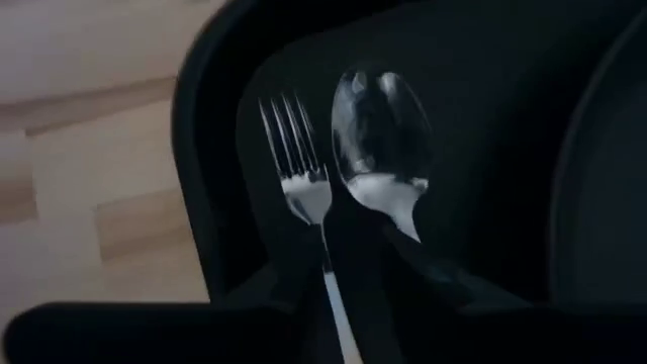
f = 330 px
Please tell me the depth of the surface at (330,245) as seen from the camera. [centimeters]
15.0 centimeters
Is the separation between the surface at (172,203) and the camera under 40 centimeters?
yes
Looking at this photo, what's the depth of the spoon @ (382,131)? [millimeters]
147 millimeters
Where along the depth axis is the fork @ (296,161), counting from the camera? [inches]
6.1 inches
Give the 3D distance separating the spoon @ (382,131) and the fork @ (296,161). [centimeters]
4.2 centimeters
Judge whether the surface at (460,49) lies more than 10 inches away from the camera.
no
